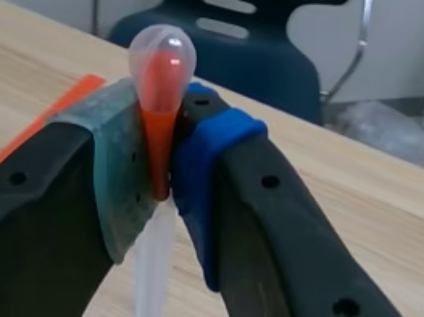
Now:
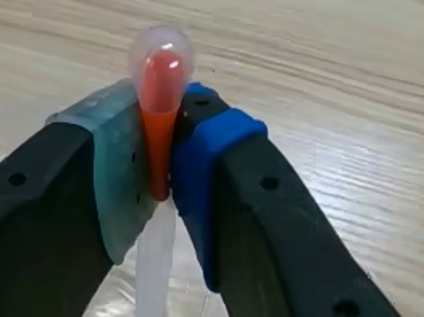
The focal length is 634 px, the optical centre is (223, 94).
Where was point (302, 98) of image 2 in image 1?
out of view
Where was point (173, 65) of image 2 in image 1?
moved
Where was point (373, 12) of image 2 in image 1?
[419, 300]
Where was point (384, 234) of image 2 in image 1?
out of view
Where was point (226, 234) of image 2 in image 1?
on the gripper
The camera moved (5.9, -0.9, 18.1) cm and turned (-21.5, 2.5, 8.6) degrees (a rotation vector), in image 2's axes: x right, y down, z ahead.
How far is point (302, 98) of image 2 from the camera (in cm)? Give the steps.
Match in image 1: out of view, so can't triangulate
Estimated depth ≈ 28.9 cm
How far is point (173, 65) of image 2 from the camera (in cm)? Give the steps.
Match in image 1: it moved, so can't triangulate
Estimated depth ≈ 10.9 cm
